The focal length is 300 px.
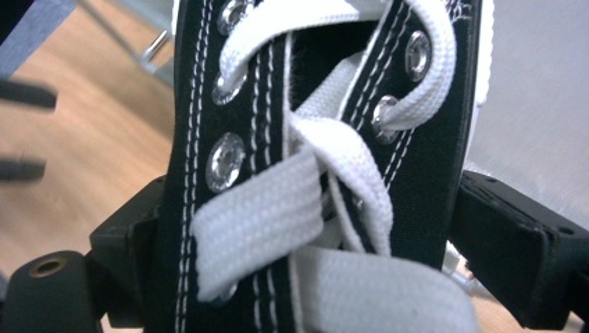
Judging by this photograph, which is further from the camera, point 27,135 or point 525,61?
point 27,135

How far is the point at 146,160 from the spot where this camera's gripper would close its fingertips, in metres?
0.32

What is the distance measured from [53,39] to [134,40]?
12.1 cm

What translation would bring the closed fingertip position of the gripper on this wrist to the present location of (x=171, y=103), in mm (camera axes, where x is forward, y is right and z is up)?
(274, -166, 87)

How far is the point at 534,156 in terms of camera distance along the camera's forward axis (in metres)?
0.33

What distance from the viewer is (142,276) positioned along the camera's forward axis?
0.06 m

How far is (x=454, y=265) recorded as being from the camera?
0.31m

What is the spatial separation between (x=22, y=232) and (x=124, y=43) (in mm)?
271

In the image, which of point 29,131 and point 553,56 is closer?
point 553,56

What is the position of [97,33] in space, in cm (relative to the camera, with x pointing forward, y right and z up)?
(41.8, -27.4, 18.5)

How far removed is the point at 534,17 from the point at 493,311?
1.142 ft

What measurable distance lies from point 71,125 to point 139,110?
0.09 meters

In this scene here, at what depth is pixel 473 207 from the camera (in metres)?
0.08

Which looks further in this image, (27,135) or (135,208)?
(27,135)

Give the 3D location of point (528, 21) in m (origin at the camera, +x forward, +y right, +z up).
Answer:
(0.366, 0.286, 0.177)

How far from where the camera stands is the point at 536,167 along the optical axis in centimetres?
33.1

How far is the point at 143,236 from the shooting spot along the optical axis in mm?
64

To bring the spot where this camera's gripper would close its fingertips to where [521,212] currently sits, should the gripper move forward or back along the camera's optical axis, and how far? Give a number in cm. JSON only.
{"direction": "back", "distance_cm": 4.5}

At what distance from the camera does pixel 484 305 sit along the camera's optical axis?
0.31 metres

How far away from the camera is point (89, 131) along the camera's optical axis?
0.39 m

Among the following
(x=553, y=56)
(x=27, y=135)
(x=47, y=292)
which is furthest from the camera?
(x=27, y=135)

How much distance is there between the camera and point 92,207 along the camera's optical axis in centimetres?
36.5

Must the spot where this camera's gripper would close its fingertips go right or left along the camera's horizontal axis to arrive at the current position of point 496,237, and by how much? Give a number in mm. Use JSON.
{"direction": "right", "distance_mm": 39}

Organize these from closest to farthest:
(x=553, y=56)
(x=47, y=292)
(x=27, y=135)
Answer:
(x=47, y=292)
(x=553, y=56)
(x=27, y=135)

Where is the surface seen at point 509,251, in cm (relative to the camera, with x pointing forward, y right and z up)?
(6.8, 4.8, -1.9)

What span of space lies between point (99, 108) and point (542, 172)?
53.8cm

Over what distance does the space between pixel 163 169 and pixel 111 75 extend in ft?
0.51
